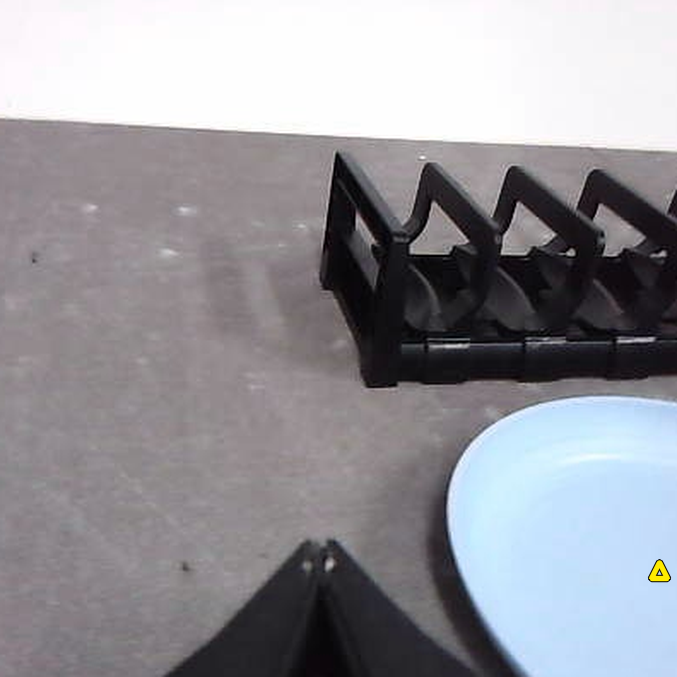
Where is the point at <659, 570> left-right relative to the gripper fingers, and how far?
12.7 centimetres to the right
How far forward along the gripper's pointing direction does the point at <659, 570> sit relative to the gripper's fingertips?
13.8 centimetres
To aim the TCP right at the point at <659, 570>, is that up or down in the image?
Down
